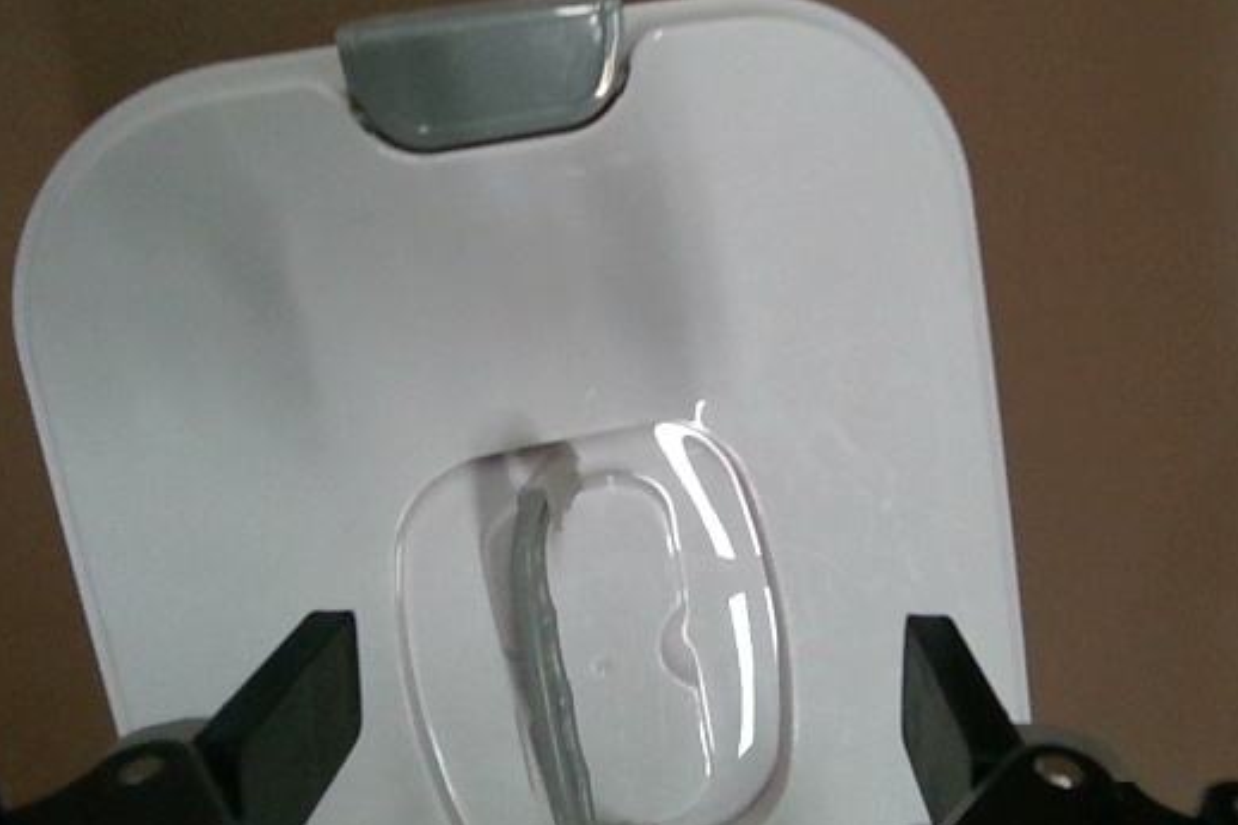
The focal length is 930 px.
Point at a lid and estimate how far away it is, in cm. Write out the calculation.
Position in the image: (311, 340)
Edge pixels: (62, 517), (995, 411)
Size in pixels = sqrt((995 - 62)**2 + (517 - 411)**2) = 939 px
Actual size ~ 24.1 cm
Distance = focal length * actual size / size in pixels = 930 * 24.1 / 939 = 23.9 cm
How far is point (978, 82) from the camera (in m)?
0.42
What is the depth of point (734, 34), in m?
0.24
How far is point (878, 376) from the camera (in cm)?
25.4
